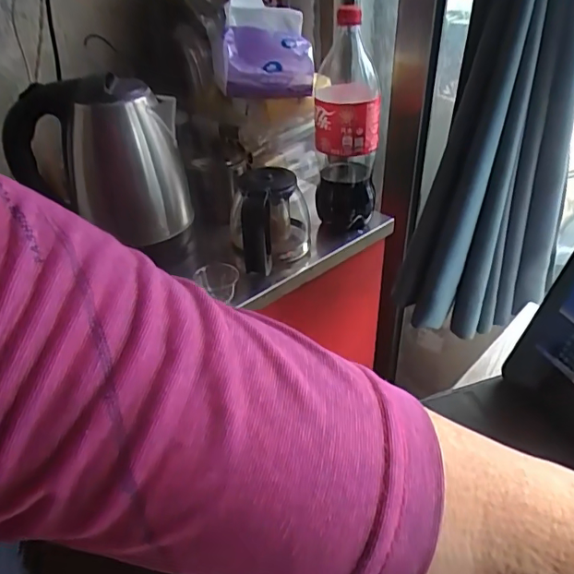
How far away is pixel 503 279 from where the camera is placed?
2.103 ft

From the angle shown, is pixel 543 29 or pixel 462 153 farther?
pixel 462 153

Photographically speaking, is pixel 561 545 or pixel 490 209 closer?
pixel 561 545

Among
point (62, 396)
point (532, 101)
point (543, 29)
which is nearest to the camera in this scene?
point (62, 396)

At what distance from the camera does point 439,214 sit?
63.7 cm

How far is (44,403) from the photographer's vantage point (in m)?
0.139

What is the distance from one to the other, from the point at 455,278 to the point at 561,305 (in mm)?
248

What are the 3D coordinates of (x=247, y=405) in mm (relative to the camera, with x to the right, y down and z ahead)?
(-12, 35, 152)

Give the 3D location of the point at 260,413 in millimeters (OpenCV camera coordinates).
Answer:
(-8, 37, 153)

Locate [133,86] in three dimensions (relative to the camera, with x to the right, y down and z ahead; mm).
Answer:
(-177, -231, 595)

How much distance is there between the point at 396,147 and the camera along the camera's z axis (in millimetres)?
1028

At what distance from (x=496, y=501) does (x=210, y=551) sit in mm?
85

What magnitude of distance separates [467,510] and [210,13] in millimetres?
693

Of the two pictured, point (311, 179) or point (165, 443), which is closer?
point (165, 443)

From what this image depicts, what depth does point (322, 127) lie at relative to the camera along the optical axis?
2.184 ft

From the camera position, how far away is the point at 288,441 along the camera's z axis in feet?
0.492

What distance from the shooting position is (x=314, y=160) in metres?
0.838

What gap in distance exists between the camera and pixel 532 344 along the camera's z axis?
41.3 centimetres

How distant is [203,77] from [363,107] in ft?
0.821

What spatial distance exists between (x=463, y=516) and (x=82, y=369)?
0.117 metres

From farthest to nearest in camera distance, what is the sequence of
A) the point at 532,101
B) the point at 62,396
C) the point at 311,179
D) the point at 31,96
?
the point at 311,179 → the point at 31,96 → the point at 532,101 → the point at 62,396

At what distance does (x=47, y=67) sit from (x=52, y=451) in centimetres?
69.5

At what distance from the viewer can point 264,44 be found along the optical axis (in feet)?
2.122
